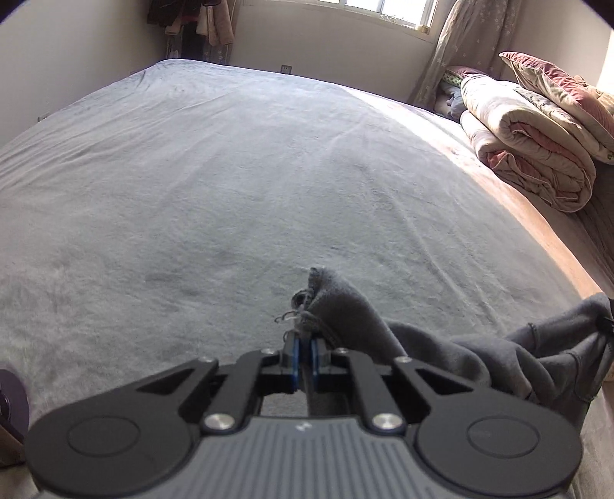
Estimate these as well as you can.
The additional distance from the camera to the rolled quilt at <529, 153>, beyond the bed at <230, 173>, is 0.220 m.
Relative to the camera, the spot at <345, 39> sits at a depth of 1.616 m.
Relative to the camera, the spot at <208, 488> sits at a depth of 0.039 m.
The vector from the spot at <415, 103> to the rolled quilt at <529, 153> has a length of 1.469 m.
